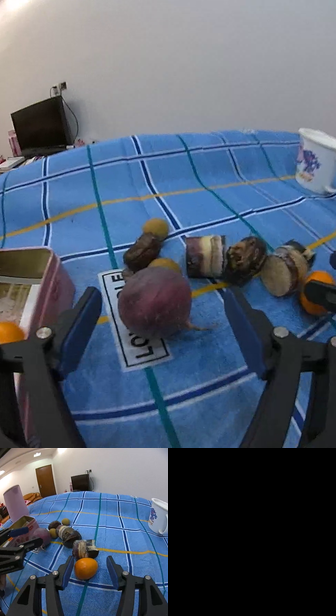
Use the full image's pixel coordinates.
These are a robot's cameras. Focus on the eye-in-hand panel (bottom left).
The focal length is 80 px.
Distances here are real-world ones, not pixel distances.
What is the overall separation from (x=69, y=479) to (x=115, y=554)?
2.83 meters

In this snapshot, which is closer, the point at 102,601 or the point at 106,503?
the point at 102,601

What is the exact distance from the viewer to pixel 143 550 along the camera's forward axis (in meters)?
0.14

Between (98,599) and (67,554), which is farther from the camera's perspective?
(67,554)

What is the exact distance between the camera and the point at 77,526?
0.782 ft

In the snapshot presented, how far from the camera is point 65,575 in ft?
0.24

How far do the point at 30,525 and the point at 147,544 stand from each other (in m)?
0.34

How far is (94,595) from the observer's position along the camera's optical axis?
9.3 centimetres

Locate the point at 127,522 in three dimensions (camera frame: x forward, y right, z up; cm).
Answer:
(23.0, 14.2, 3.4)

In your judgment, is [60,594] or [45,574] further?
[45,574]

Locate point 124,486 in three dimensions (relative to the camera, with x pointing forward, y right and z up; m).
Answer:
(1.007, 0.633, 0.756)

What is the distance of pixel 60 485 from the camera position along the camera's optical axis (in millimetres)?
3061

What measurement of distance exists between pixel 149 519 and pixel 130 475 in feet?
3.67

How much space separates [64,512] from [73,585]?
0.27 meters

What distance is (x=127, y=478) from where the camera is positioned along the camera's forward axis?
879mm

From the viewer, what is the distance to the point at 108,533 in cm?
19.8

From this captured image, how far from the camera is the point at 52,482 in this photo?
3411mm
